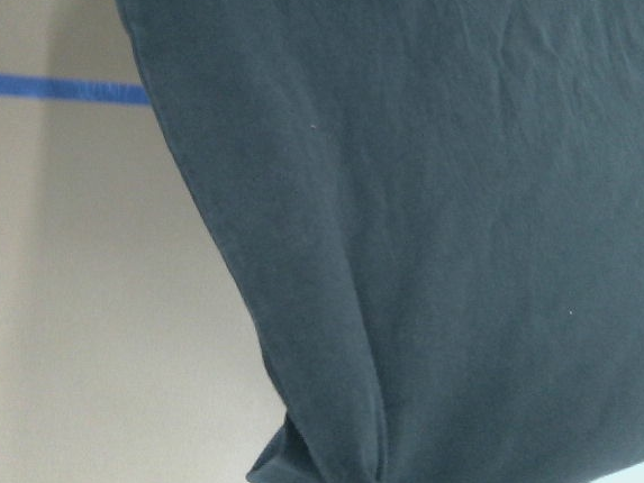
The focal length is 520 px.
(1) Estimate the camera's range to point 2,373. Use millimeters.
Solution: 281 mm.
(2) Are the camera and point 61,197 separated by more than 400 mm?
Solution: No.
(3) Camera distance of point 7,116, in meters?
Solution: 0.245 m.
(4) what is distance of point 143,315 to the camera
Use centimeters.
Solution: 30.1 cm.
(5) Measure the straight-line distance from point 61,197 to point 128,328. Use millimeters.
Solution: 84 mm.
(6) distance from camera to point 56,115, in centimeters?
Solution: 25.2 cm.
